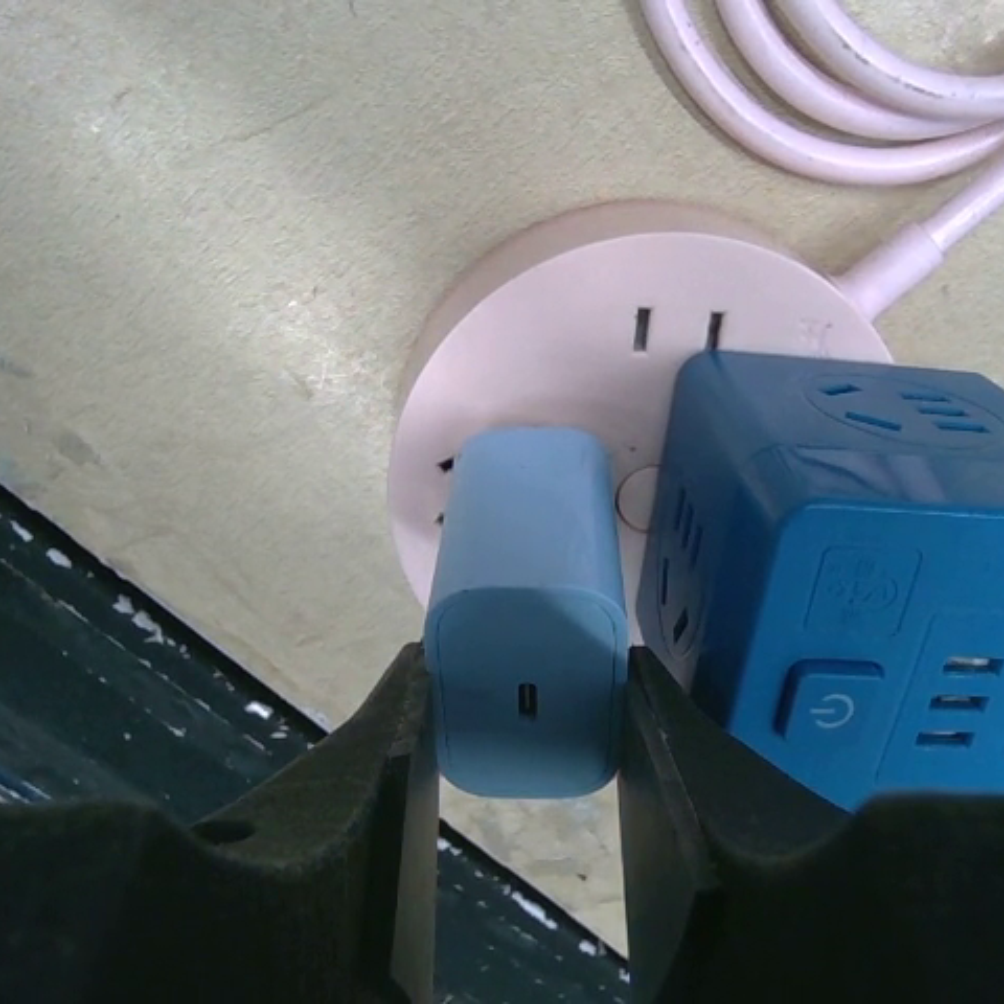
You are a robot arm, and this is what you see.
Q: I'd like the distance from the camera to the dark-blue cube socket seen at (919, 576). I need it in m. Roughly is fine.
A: Roughly 0.11 m from the viewpoint.
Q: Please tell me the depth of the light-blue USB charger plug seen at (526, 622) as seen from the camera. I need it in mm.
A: Estimated at 120 mm.
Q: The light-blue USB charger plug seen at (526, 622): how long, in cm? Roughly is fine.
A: It's 6 cm long.
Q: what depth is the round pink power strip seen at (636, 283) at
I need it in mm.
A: Roughly 154 mm.
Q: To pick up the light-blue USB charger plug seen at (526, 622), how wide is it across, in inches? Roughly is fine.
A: About 1 in across.
